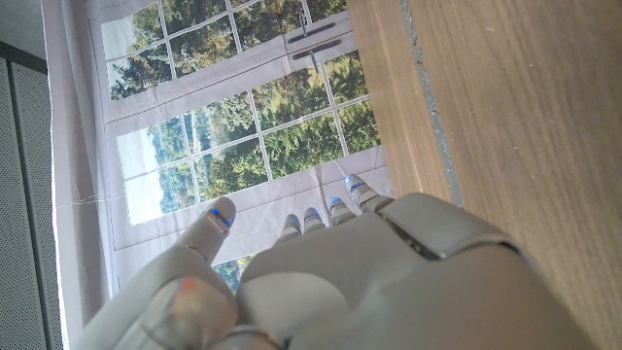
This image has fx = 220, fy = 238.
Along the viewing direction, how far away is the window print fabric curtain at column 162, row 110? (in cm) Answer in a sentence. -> The distance from the camera to the window print fabric curtain at column 162, row 110 is 59.6 centimeters.
